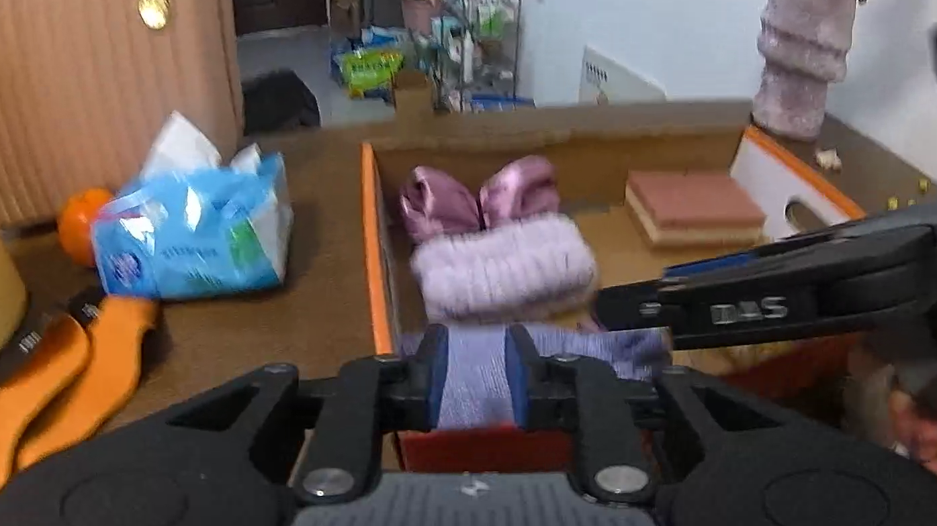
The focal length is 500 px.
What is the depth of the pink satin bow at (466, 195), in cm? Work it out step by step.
Actual span: about 10.4 cm
Edge pixels: (401, 208), (553, 178)
Span in pixels = sqrt((553 - 401)^2 + (208 - 178)^2) = 155 px
Distance = focal length * actual span / span in pixels = 500 * 10.4 / 155 = 33.5 cm
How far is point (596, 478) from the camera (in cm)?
6.0
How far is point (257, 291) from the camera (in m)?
0.307
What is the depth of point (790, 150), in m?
0.543
